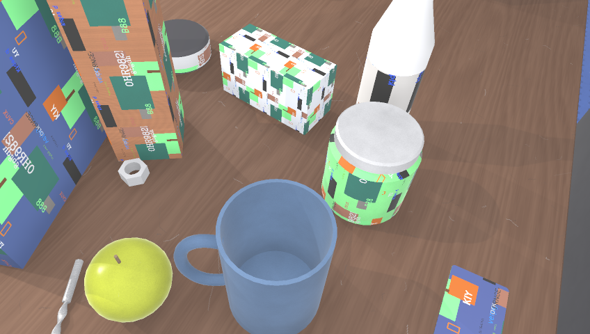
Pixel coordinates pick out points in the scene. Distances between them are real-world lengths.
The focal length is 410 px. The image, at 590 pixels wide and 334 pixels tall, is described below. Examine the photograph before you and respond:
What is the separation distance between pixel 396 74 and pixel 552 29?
17.79 inches

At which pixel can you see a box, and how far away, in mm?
(277, 77), 456 mm

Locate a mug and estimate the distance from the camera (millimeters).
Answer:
(269, 249), 389 millimeters

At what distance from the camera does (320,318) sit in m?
0.36

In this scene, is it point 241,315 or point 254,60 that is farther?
point 254,60

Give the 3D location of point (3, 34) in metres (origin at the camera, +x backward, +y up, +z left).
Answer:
(-0.308, 0.100, 0.219)

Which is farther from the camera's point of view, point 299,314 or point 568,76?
point 568,76

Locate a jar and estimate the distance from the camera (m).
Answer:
(371, 162), 0.345 m

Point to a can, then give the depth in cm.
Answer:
(188, 45), 53.6 cm

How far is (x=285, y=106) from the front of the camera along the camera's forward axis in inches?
18.93

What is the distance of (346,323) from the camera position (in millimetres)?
357

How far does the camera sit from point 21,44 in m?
0.33

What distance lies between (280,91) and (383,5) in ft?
1.10

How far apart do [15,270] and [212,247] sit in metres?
0.21

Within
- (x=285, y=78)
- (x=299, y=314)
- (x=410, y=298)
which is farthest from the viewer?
(x=285, y=78)

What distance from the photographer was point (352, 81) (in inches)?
22.17

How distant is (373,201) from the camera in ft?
1.25

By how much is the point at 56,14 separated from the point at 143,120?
12.3 centimetres

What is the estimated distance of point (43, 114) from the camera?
36.5 centimetres

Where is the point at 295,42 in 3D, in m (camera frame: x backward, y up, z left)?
(-0.613, 0.187, -0.001)

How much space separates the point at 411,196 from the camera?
1.462 feet
